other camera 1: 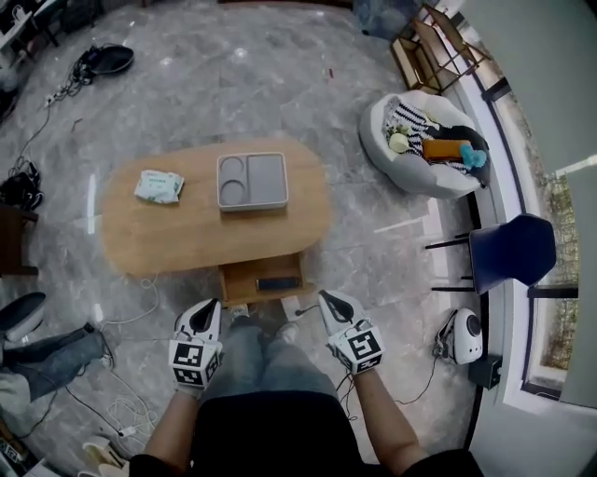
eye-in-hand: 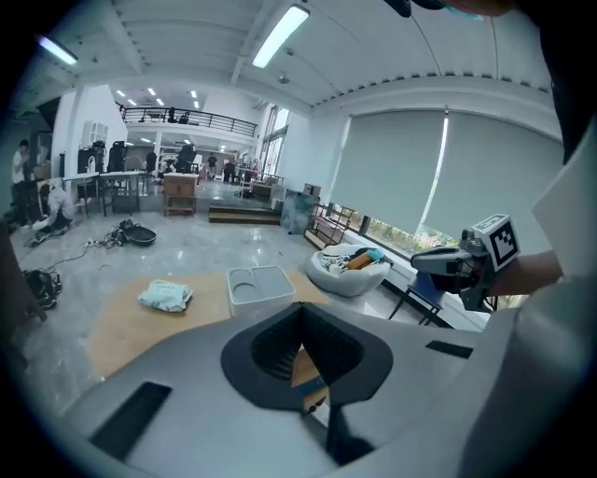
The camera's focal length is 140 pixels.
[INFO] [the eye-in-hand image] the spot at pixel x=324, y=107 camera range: 2.5 m
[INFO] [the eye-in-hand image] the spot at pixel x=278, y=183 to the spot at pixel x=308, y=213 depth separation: 1.4 m
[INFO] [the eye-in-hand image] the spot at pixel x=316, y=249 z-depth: 2.4 m
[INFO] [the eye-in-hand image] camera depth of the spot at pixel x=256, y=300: 0.5 m
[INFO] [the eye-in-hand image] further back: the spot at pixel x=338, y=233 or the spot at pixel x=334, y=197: the spot at pixel x=334, y=197
